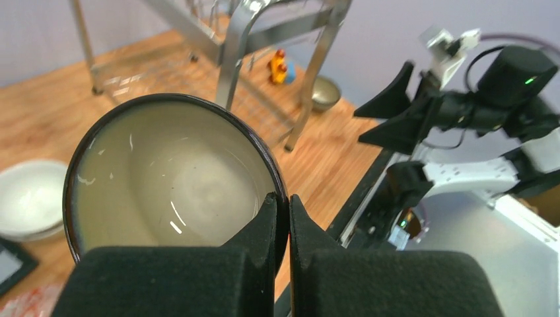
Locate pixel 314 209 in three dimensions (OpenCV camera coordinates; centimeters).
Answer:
(6.5, 10.5, 63.0)

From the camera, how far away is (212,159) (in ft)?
0.57

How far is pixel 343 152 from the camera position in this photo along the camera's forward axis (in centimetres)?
75.2

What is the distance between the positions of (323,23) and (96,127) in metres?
0.34

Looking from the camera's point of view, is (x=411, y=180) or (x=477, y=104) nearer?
(x=477, y=104)

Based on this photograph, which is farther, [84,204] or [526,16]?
[526,16]

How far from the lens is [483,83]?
1.242 ft

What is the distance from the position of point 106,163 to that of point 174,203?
0.05 metres

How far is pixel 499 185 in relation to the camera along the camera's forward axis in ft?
1.91

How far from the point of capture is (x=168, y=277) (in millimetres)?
32

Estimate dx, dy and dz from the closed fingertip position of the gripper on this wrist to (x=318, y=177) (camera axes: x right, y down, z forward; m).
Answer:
(0.081, 0.021, 0.534)

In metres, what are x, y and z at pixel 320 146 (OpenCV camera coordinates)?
(0.092, -0.038, 0.742)

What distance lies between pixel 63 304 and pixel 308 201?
0.61m

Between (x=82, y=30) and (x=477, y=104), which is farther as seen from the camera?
(x=82, y=30)

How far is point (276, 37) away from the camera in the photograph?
1.051 feet

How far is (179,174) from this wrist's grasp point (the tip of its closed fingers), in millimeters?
73

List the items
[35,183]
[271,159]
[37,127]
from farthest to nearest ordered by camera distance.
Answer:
[37,127]
[35,183]
[271,159]

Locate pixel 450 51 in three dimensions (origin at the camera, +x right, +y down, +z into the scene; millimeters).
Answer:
(213, -142, 363)

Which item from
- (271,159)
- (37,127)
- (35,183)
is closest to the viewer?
(271,159)

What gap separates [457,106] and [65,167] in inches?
23.36

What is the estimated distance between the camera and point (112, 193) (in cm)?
16.8

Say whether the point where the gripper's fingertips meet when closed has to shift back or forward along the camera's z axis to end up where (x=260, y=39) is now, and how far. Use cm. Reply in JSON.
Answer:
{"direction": "forward", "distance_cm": 14.6}

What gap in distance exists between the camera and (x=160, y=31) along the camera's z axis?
0.82m

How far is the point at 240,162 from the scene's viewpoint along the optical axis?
0.17 metres

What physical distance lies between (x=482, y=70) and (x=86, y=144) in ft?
2.55

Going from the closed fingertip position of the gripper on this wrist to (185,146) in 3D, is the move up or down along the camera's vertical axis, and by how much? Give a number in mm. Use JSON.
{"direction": "up", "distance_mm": 27}

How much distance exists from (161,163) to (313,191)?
1.665 ft
